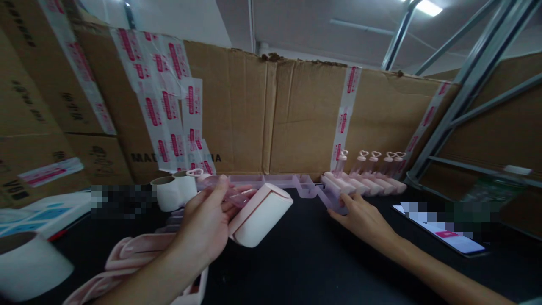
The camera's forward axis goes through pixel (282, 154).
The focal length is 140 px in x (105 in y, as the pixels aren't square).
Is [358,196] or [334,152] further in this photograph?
[334,152]

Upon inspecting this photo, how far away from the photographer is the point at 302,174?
516 millimetres

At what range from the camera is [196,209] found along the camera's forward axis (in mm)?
189

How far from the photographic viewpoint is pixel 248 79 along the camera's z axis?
346 mm

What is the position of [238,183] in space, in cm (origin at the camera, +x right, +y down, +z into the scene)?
(-15.3, 13.5, 48.3)

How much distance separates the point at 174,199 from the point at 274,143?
319 millimetres

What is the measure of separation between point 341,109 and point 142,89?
521mm

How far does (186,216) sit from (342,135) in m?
0.488

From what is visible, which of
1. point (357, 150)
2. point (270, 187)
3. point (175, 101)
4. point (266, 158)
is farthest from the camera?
point (357, 150)

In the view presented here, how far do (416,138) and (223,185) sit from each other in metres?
0.725

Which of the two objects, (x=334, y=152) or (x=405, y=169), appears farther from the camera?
(x=405, y=169)

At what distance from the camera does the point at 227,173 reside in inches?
17.99

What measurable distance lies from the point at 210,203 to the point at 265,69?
0.406m

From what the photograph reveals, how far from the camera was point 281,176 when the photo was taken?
0.503 metres

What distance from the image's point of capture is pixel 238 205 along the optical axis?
0.749 feet

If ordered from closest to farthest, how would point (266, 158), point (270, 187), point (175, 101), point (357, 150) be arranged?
point (270, 187) < point (175, 101) < point (266, 158) < point (357, 150)

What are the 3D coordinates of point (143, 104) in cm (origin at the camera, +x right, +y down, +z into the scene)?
(-33.6, -16.0, 33.2)

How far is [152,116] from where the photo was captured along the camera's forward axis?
34.7 cm

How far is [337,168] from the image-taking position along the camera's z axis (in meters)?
0.470

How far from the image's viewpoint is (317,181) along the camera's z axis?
1.806 feet

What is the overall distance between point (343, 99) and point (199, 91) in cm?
39.7

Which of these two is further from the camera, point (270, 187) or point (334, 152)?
point (334, 152)

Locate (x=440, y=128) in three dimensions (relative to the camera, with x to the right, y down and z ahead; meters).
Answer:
(0.603, -0.129, 0.527)
